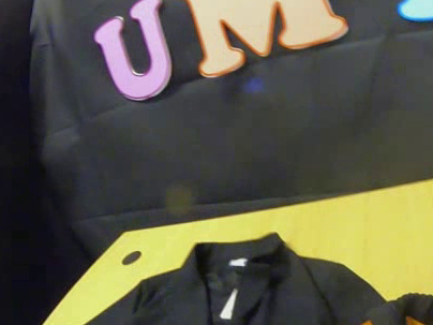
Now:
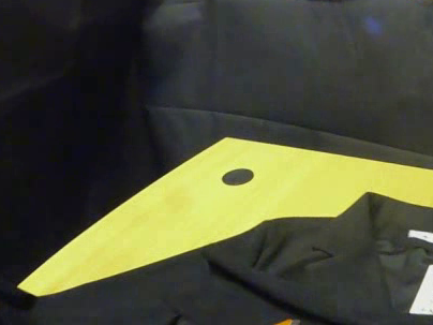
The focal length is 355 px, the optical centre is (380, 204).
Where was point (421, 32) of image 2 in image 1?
[226, 103]
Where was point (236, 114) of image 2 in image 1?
[132, 211]
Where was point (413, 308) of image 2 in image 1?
[223, 313]
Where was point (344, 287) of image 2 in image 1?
[183, 310]
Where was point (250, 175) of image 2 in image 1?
[139, 254]
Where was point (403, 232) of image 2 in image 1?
[226, 263]
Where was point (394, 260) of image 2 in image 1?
[217, 283]
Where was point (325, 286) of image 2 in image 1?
[172, 312]
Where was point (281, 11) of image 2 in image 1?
[130, 118]
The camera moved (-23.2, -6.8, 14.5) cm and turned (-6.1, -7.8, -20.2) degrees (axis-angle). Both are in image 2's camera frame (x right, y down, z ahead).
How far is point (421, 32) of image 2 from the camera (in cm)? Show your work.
Same point in image 1: (226, 103)
Lens distortion: too large to triangulate
Depth: about 63.0 cm
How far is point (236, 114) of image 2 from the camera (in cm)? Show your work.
Same point in image 1: (132, 211)
Lens distortion: too large to triangulate
Depth: about 87.9 cm
